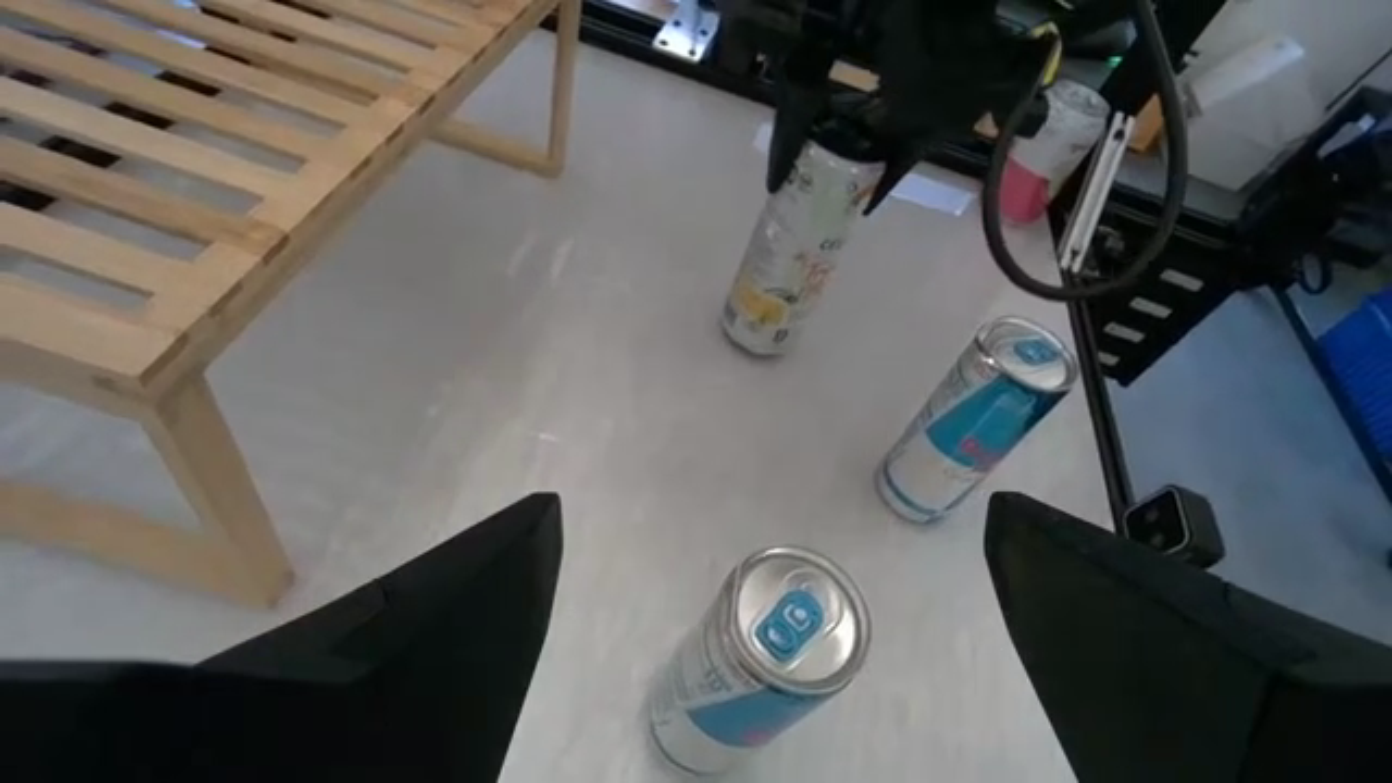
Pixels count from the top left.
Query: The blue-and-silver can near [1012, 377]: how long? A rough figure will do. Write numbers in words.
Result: fourteen centimetres
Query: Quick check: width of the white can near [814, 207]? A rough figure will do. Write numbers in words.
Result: five centimetres
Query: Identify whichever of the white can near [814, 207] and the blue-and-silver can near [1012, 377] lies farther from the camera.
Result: the white can
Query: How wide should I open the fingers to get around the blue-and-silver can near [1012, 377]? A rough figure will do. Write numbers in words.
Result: five centimetres
